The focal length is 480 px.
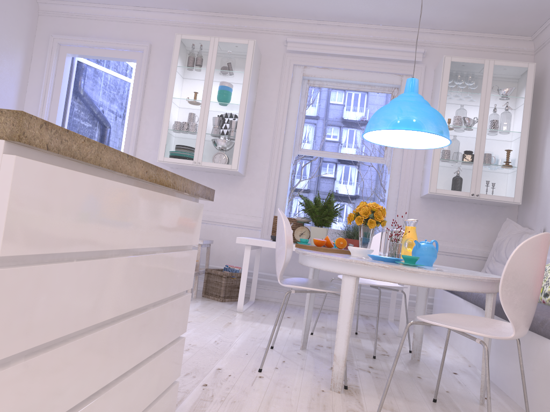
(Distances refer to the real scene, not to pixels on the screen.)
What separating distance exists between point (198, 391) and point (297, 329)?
164 centimetres

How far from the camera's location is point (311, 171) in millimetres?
8282

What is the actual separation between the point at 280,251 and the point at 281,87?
2887 mm

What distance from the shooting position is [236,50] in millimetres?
4683

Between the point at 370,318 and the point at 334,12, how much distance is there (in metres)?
3.02

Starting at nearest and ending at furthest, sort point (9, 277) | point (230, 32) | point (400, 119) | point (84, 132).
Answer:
point (9, 277)
point (400, 119)
point (230, 32)
point (84, 132)

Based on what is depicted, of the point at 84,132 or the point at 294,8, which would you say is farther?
the point at 84,132

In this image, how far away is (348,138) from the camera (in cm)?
505

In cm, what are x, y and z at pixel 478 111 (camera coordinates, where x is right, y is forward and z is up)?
(187, 439, 87)

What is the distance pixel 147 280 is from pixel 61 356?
15.5 inches

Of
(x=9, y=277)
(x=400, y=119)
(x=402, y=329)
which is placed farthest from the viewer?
(x=402, y=329)

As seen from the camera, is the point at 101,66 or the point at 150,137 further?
the point at 101,66

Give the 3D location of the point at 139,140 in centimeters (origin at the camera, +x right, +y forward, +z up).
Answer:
(-146, 516, 71)

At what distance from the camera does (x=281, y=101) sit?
5001 mm

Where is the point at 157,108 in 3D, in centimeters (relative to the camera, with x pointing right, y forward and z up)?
(-128, 516, 106)

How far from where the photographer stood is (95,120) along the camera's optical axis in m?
5.88

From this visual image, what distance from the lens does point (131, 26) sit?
5252mm

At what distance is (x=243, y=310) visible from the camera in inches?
158

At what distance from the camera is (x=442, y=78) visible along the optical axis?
445cm

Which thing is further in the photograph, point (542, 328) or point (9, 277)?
point (542, 328)

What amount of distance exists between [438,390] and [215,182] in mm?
3296

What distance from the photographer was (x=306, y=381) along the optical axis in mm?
2341

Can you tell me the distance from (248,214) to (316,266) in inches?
102
